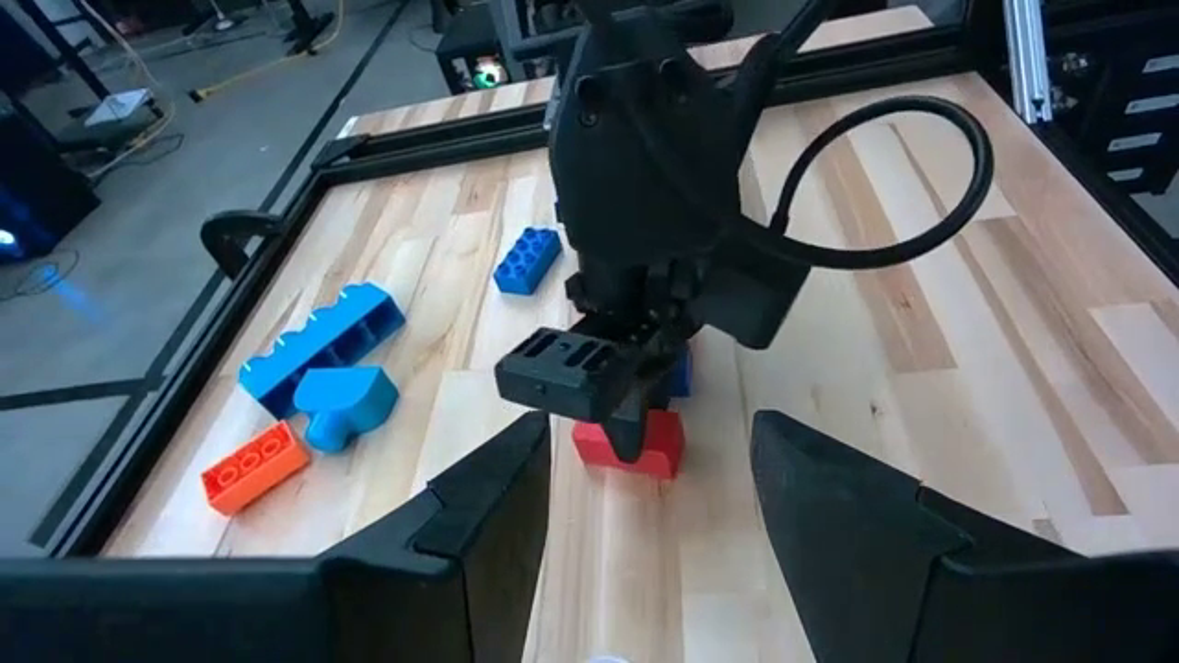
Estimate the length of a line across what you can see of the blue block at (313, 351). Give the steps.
True size ≈ 12.4 cm
Edge pixels: (256, 398), (386, 294)
Size in the image = √((386 - 256)² + (398 - 294)²) = 166 px
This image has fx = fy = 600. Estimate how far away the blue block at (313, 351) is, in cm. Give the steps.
Distance from the camera = focal length × true size / size in the image = 600 × 12.4 / 166 = 44.8 cm
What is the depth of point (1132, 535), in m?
0.28
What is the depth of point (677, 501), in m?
0.35
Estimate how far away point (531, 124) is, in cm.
70.3
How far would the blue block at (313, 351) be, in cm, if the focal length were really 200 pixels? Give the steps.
Distance from the camera = focal length × true size / size in the image = 200 × 12.4 / 166 = 14.9 cm
